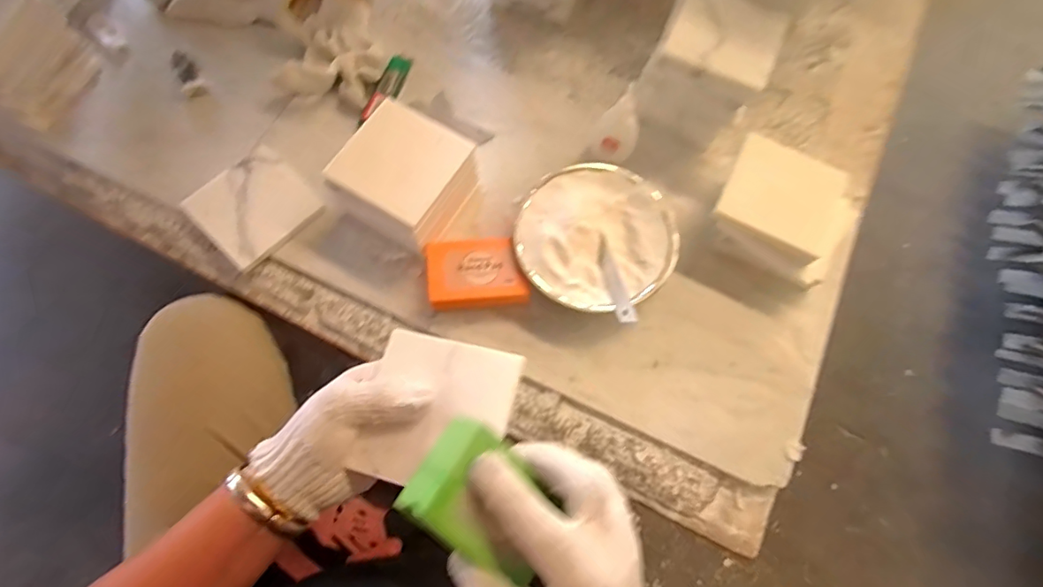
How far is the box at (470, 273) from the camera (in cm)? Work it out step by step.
Endpoints: (426, 281), (527, 282)
Real size ≈ 9.6 cm
Apparent size = sqrt((527 - 426)^2 + (282 - 281)^2) = 101 px
Focal length ≈ 530 px
Distance = focal length * real size / apparent size = 530 * 9.6 / 101 = 50.4 cm
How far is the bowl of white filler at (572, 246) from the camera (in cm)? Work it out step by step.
Endpoints: (512, 239), (680, 239)
Real size ≈ 16.3 cm
Apparent size = 680 - 512 = 168 px
Distance = focal length * real size / apparent size = 530 * 16.3 / 168 = 51.4 cm
